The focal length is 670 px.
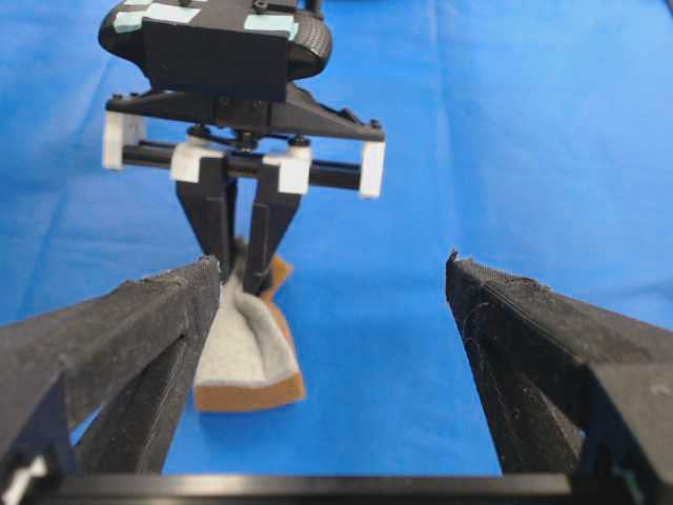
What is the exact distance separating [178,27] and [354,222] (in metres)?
0.206

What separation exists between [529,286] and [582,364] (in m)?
0.041

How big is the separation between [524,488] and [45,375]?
0.213 feet

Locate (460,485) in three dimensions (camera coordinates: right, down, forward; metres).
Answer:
(0.016, 0.029, 0.081)

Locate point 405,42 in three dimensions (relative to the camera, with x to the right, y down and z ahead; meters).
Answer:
(0.066, -0.167, 0.545)

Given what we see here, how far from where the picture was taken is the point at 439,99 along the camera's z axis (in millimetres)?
506

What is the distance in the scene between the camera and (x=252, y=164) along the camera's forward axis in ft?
1.092

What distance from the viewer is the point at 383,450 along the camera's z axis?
1.149ft

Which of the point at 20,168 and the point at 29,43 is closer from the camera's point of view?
the point at 20,168

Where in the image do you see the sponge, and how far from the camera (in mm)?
[247,354], 348 mm

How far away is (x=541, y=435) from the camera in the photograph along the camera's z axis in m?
0.125

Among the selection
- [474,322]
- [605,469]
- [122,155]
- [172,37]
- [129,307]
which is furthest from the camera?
[122,155]

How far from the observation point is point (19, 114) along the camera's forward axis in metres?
0.483

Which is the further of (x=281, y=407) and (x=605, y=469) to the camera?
(x=281, y=407)

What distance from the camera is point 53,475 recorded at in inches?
3.48

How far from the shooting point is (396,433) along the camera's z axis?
35.5 centimetres

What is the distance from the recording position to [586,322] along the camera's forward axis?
11.0 cm
